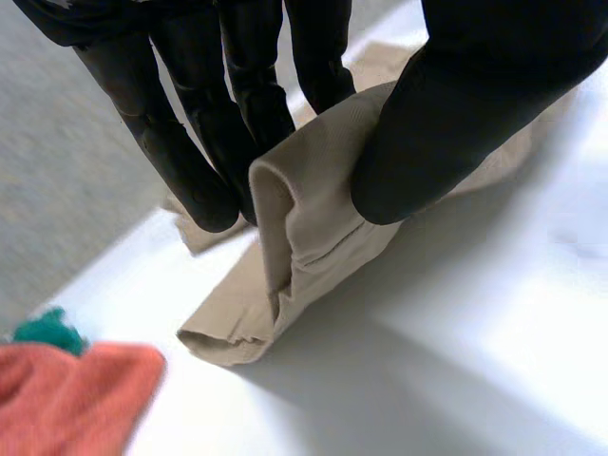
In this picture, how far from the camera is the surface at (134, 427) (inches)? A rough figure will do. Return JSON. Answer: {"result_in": 10}
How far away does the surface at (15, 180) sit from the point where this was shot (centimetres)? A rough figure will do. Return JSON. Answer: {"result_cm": 59}
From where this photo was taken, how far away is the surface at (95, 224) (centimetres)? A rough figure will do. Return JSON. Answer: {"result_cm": 67}
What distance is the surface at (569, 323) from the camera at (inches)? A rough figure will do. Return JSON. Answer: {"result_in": 6}
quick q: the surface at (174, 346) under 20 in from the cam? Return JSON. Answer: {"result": true}
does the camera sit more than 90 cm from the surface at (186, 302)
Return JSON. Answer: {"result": false}
